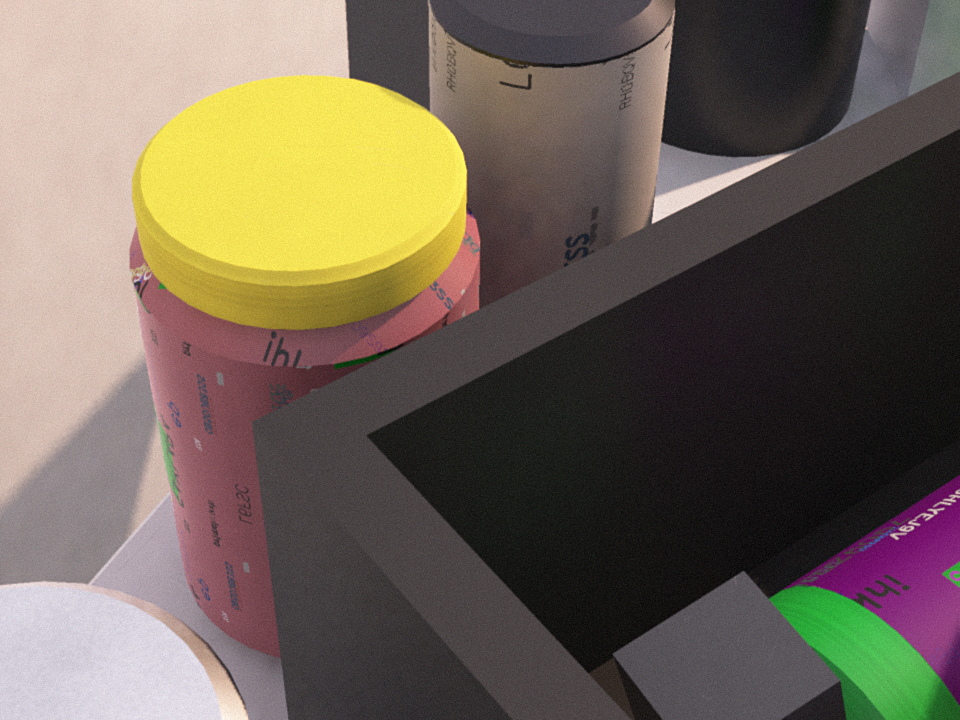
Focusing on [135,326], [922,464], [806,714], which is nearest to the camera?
[806,714]

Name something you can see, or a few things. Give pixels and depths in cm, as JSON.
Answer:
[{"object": "jar", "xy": [282, 289], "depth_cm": 31.1}]

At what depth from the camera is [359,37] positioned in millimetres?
1766

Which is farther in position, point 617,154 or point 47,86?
point 47,86

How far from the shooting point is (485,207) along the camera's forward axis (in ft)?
1.233

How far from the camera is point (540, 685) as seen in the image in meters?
0.249

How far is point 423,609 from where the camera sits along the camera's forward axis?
258mm

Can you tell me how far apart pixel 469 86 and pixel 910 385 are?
13.3 centimetres

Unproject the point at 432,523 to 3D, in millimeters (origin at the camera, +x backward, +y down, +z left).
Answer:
(-270, 26, 8)

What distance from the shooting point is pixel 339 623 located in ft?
0.961

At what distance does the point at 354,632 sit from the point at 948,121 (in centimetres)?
16.4

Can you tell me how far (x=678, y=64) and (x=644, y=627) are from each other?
0.647ft

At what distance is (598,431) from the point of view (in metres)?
0.330

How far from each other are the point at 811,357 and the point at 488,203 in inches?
3.09

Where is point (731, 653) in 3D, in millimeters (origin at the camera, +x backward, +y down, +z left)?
(-294, 51, -44)

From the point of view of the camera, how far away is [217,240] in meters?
0.316

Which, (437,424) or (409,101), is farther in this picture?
(409,101)

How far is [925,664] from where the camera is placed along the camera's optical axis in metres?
0.315
